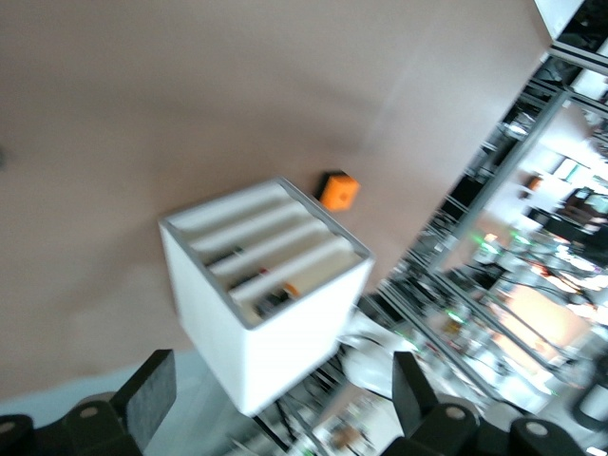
* **foreground pick, point x=419, y=153 vs point x=309, y=203:** point x=309, y=203
* **point x=345, y=356–point x=306, y=32 distance:** 79.5 cm
* **point x=44, y=306 camera distance:** 64.2 cm
* **point x=522, y=164 camera distance:** 208.9 cm
* **point x=554, y=23 depth estimate:** 121.2 cm
* **point x=345, y=356 distance from viewpoint:** 101.5 cm
* **depth to point x=306, y=32:** 63.7 cm
